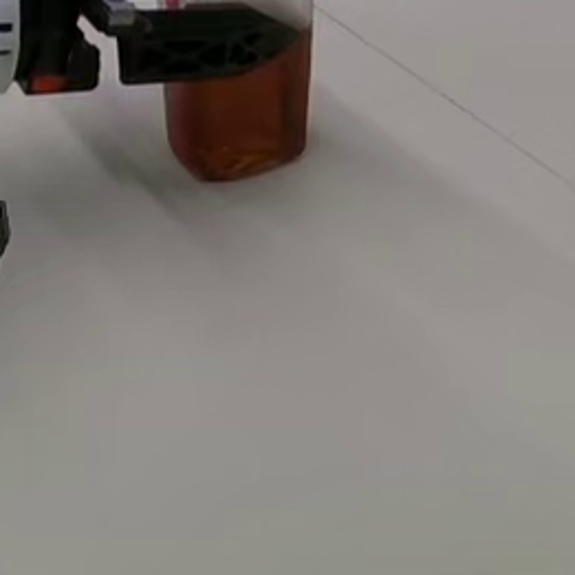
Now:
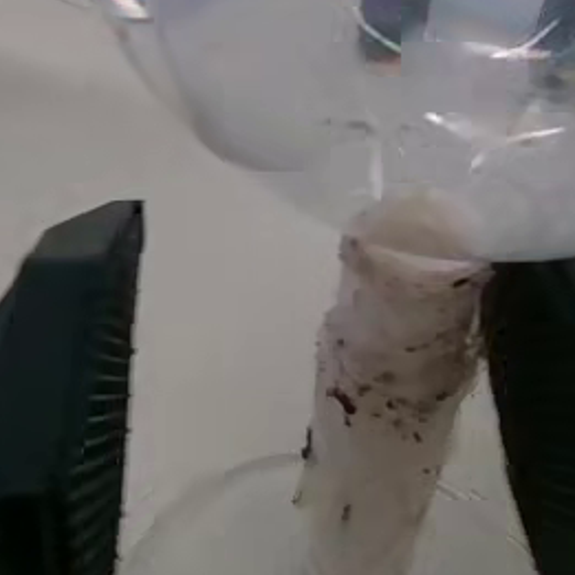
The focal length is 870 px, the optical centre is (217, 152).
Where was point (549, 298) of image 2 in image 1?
on the gripper
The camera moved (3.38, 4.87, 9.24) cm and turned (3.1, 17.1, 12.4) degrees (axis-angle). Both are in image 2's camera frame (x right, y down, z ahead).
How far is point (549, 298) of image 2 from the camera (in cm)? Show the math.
Match in image 1: it moves with the camera, so can't triangulate
Depth ≈ 7.4 cm
